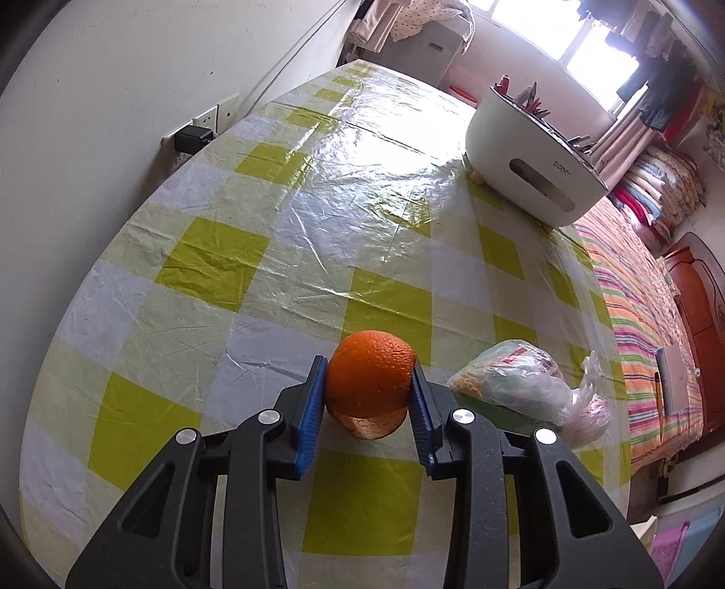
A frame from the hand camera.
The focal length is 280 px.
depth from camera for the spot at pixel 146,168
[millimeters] It's about 327 mm away.
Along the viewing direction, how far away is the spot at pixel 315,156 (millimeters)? It's roughly 233 mm from the lens.
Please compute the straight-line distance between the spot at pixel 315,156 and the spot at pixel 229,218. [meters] Around 0.113 m.
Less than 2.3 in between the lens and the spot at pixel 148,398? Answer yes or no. no
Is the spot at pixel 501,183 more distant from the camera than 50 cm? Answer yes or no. no
